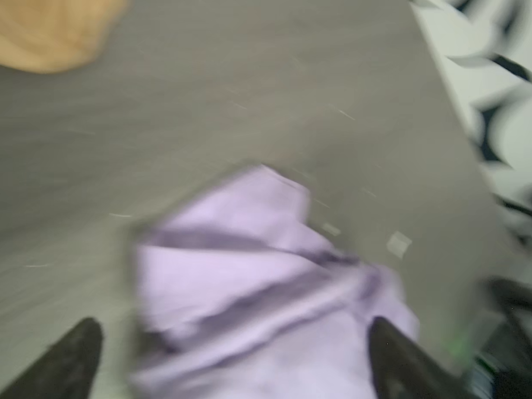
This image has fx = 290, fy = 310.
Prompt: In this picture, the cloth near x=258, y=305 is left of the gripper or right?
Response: right

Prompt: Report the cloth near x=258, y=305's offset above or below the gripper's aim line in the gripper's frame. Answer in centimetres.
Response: 9.5 down

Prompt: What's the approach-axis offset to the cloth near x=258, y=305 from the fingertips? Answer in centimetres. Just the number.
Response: 9.1

